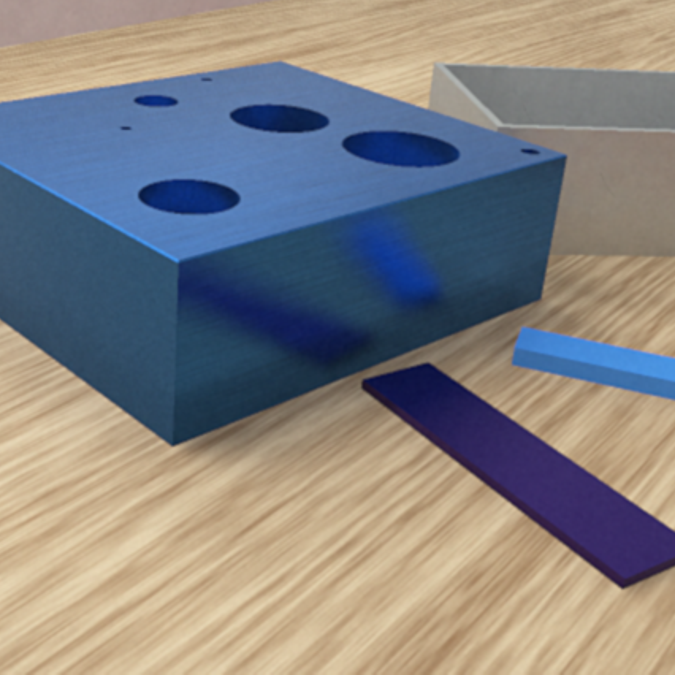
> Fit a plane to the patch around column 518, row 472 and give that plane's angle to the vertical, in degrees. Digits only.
90
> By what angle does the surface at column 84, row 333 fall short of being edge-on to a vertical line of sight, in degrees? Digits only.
0
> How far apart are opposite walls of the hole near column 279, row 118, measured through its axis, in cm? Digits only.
4
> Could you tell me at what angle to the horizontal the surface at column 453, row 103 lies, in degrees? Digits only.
90
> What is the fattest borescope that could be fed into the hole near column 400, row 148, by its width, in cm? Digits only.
4
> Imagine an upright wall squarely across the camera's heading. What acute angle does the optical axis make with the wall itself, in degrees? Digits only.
63
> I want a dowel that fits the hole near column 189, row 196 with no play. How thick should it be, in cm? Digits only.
3
